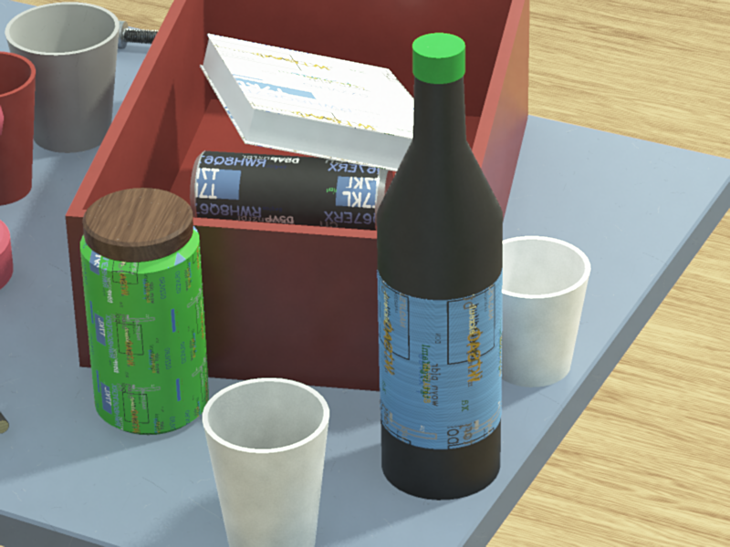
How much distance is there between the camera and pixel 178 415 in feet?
5.58

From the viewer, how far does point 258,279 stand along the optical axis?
5.619 feet

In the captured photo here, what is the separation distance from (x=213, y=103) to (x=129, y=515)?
52.1 centimetres

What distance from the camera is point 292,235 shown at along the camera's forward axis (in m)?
1.69

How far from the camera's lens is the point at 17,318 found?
71.94 inches

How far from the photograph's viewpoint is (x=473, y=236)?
5.078ft

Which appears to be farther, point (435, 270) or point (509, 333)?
point (509, 333)

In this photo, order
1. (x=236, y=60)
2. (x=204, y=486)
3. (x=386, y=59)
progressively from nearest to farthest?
(x=204, y=486) → (x=236, y=60) → (x=386, y=59)

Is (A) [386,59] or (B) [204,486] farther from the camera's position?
(A) [386,59]

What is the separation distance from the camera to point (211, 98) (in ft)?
6.82

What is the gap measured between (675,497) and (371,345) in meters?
1.20

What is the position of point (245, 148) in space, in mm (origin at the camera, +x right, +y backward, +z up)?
(-92, -2014, 96)

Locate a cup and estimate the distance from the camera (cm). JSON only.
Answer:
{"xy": [540, 308], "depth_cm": 170.0}

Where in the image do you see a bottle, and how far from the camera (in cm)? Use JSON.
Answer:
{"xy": [440, 296], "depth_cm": 156.2}

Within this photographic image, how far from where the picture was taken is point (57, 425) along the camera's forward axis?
1.72 metres

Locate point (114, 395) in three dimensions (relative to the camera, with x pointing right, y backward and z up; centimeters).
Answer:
(-16.1, -169.2, -7.8)

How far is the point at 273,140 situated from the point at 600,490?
1209 mm

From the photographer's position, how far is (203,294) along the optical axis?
5.665 ft

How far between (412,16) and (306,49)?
91 mm
